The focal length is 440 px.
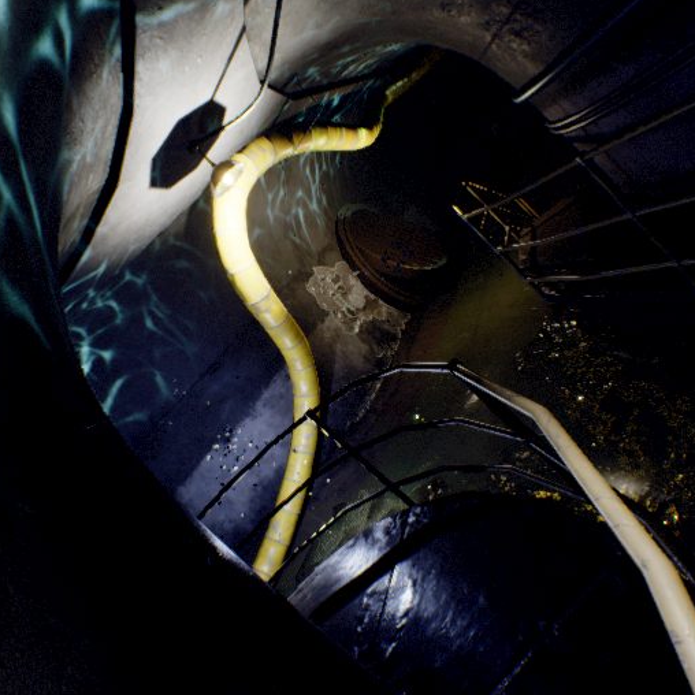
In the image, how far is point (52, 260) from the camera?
2323 millimetres

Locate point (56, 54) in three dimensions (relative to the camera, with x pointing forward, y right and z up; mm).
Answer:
(2102, -1473, 1479)

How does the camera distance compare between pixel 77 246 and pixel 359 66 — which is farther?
pixel 359 66

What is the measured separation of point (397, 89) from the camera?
411 inches

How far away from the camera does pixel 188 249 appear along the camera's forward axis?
612 cm

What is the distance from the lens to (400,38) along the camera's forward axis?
5033mm

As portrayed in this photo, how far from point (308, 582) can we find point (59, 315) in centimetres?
344

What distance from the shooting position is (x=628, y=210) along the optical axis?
118 inches

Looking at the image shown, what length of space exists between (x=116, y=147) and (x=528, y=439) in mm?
3600

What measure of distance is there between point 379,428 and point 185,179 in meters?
4.90

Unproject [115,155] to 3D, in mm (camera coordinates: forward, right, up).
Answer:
(3438, -1902, 1564)

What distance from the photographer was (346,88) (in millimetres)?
7593

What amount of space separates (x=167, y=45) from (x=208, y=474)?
601 cm

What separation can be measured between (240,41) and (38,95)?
84.6 inches

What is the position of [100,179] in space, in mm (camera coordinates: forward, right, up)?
(3530, -2084, 1403)

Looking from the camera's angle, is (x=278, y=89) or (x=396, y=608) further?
(x=278, y=89)

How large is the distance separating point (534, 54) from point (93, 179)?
403 centimetres

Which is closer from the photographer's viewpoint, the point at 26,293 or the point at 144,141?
the point at 26,293

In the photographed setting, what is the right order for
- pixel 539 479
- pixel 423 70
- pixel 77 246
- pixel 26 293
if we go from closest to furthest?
pixel 26 293, pixel 539 479, pixel 77 246, pixel 423 70

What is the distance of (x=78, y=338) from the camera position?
5.51m

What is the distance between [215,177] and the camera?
13.6 ft

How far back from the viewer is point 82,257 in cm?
407

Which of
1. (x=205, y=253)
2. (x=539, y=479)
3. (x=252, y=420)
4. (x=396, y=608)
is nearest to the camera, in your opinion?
(x=539, y=479)
